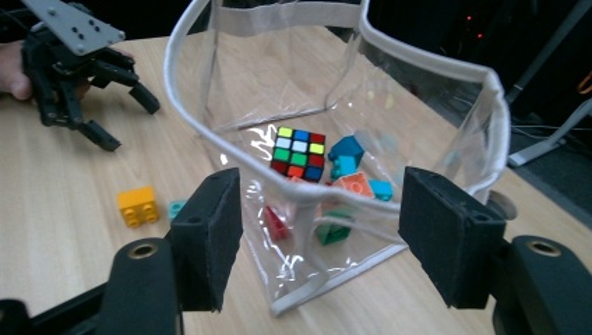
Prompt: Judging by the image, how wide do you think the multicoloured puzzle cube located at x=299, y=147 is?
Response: about 0.053 meters

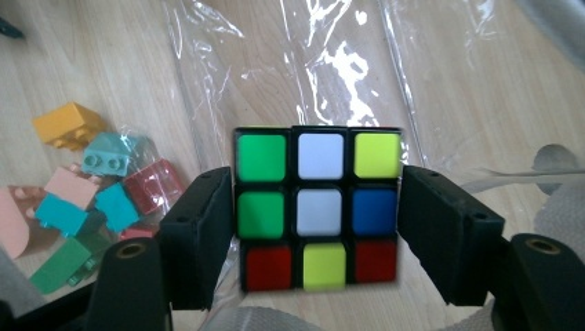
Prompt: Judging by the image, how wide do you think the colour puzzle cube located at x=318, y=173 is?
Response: about 0.054 meters

